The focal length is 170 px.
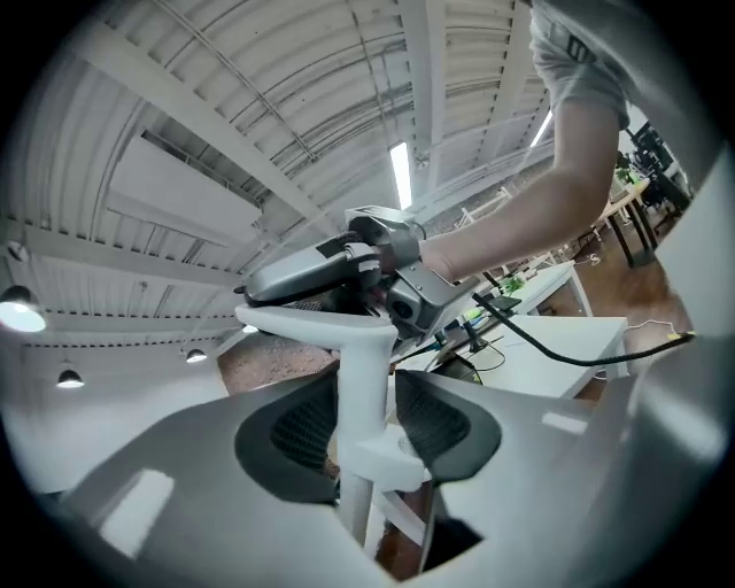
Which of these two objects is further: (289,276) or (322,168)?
(322,168)

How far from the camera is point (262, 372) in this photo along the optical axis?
396.2 centimetres

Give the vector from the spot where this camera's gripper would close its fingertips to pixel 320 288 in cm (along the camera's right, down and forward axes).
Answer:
(-4.2, -5.2, 1.5)

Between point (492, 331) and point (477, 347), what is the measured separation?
0.186 metres

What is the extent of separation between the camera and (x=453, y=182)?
110.64 inches

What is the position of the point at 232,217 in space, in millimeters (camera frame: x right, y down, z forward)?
(-1425, -738, 1485)

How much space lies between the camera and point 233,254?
2349 mm

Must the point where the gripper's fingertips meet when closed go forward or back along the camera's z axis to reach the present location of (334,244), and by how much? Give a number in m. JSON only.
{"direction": "forward", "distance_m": 0.024}

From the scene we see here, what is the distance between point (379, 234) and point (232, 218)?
2086 millimetres

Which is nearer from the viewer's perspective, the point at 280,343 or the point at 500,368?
the point at 500,368

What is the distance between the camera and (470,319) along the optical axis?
115.4 cm

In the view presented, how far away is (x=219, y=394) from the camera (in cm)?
379.4

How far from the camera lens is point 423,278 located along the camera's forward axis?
0.134 meters

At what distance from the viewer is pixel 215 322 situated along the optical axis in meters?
3.570

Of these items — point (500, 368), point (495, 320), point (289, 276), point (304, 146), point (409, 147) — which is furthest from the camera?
point (409, 147)

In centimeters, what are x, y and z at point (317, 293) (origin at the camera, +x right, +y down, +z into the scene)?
(-3.7, 0.4, 12.6)

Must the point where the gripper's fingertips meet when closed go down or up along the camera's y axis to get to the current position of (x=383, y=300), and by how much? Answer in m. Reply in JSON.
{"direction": "up", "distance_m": 0.042}

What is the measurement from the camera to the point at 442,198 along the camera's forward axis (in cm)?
328.1

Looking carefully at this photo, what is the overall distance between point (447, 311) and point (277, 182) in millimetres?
2040

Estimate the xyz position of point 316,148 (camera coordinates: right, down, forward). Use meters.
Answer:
(-0.577, -1.564, 1.603)

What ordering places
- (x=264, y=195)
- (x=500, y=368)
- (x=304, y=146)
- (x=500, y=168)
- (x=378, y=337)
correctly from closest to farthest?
(x=378, y=337) → (x=500, y=368) → (x=304, y=146) → (x=264, y=195) → (x=500, y=168)

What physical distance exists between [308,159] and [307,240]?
5.156ft

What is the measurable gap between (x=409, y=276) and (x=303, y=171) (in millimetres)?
2332

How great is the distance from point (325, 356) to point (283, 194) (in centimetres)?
320.2

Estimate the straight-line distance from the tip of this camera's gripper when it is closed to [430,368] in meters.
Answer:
0.475

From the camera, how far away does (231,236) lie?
1.666 meters

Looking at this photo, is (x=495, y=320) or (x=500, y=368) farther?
(x=495, y=320)
